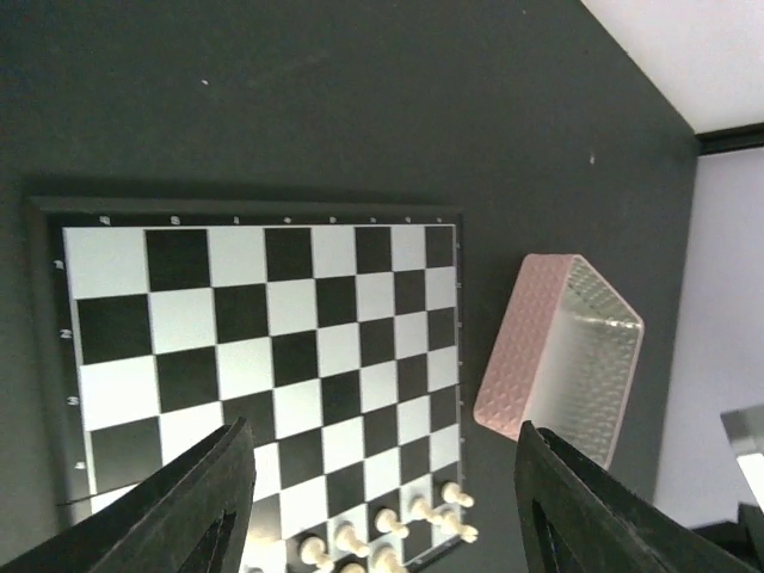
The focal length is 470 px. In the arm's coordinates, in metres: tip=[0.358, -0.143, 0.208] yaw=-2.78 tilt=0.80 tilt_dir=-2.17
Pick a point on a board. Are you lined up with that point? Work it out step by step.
Board: pixel (299, 319)
Going straight down, the gripper lands at: (157, 347)
Error right in the picture: about 0.080 m
Error up in the picture: about 0.010 m
Picture right, in the arm's axes = (cos(yaw), sin(yaw)) = (cos(-2.78), sin(-2.78)) = (-0.935, -0.354)
Picture up, in the arm's axes = (-sin(yaw), cos(yaw)) = (0.354, -0.935)
Move = error right * picture right + error up * picture up = 0.080 * (-0.935, -0.354) + 0.010 * (0.354, -0.935) = (-0.071, -0.038) m
New position = tip + move = (0.358, -0.143) + (-0.071, -0.038) = (0.287, -0.181) m
Length of the move = sqrt((-0.071)^2 + (-0.038)^2) = 0.081 m
Lined up (within 0.02 m)? 0.081 >= 0.02, so no
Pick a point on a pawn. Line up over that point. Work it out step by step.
Pawn: pixel (451, 492)
Going straight down, the gripper lands at: (157, 347)
Error right in the picture: about 0.214 m
Error up in the picture: about -0.135 m
Picture right, in the arm's axes = (cos(yaw), sin(yaw)) = (cos(-2.78), sin(-2.78)) = (-0.935, -0.354)
Picture up, in the arm's axes = (-sin(yaw), cos(yaw)) = (0.354, -0.935)
Move = error right * picture right + error up * picture up = 0.214 * (-0.935, -0.354) + (-0.135) * (0.354, -0.935) = (-0.248, 0.050) m
New position = tip + move = (0.358, -0.143) + (-0.248, 0.050) = (0.110, -0.093) m
Length of the move = sqrt((-0.248)^2 + 0.050^2) = 0.253 m
Lined up before the move (within 0.02 m)? 0.253 >= 0.02, so no
